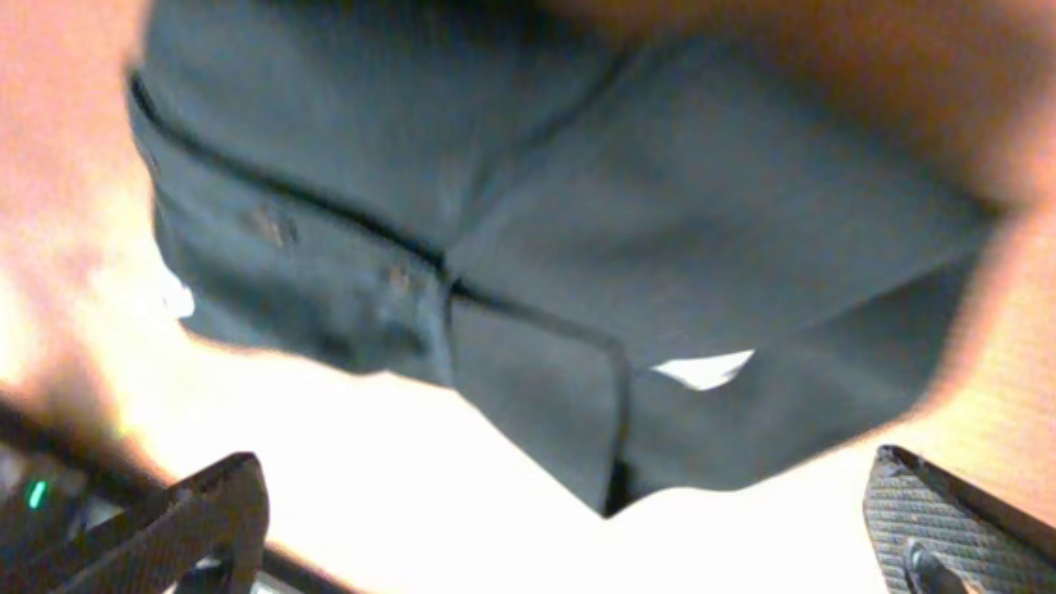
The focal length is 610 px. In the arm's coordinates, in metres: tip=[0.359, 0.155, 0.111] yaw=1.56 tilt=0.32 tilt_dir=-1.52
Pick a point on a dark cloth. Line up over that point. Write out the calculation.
Dark cloth: pixel (489, 205)
Going straight down, the gripper lands at: (671, 254)
Error right in the picture: about -0.059 m
Error up in the picture: about 0.008 m
Picture right, in the arm's axes = (cos(yaw), sin(yaw)) = (cos(1.56), sin(1.56)) = (0.011, 1.000)
Picture up, in the arm's axes = (-sin(yaw), cos(yaw)) = (-1.000, 0.011)
Move = error right * picture right + error up * picture up = -0.059 * (0.011, 1.000) + 0.008 * (-1.000, 0.011) = (-0.009, -0.059) m
Goal = tip + move = (0.359, 0.155) + (-0.009, -0.059) = (0.350, 0.096) m
Length of the move = sqrt((-0.009)^2 + (-0.059)^2) = 0.060 m
Lined up to begin with (within 0.02 m)? 0.060 >= 0.02, so no
